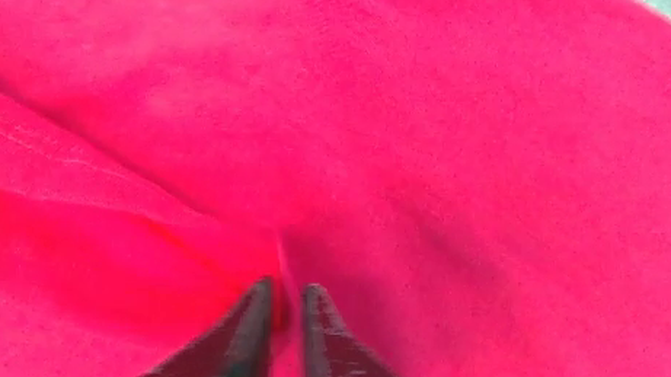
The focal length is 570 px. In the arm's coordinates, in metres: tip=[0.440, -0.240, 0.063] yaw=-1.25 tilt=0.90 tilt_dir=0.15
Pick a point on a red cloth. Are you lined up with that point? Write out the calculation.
Red cloth: pixel (139, 93)
Going straight down, the gripper lands at: (270, 283)
Error right in the image ≈ -0.041 m
Error up in the image ≈ 0.060 m
Image right, in the arm's axes = (cos(yaw), sin(yaw)) = (cos(-1.25), sin(-1.25)) = (0.315, -0.949)
Image up, in the arm's axes = (-sin(yaw), cos(yaw)) = (0.949, 0.315)
Move = error right × image right + error up × image up = -0.041 × (0.315, -0.949) + 0.060 × (0.949, 0.315) = (0.044, 0.058) m
Goal = tip + move = (0.440, -0.240) + (0.044, 0.058) = (0.484, -0.182) m
Length of the move = √(0.044² + 0.058²) = 0.073 m
Lined up (within 0.02 m)? 0.073 ≥ 0.02, so no
